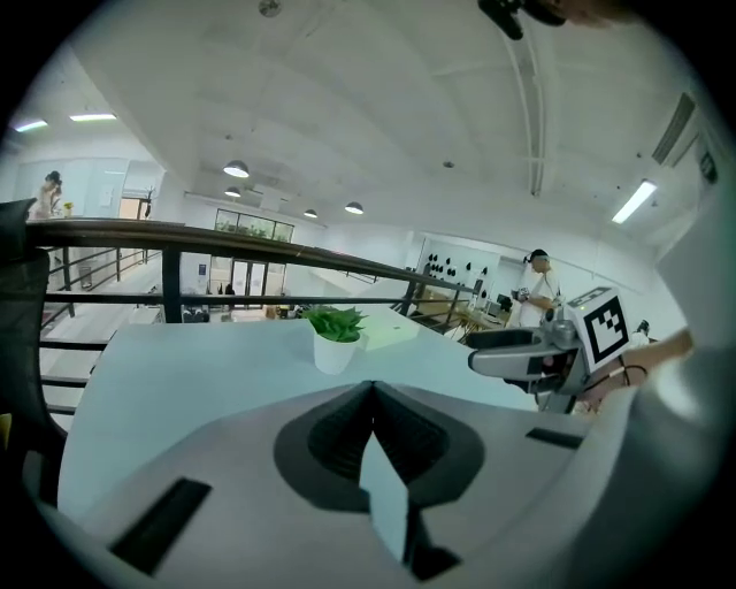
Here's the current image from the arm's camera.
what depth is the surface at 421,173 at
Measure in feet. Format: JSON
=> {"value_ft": 12.2}
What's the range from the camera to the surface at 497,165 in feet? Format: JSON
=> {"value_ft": 7.9}
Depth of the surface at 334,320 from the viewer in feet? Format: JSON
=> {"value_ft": 1.2}
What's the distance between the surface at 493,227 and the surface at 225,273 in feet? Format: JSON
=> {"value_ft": 30.8}
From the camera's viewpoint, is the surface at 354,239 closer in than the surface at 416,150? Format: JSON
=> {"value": false}
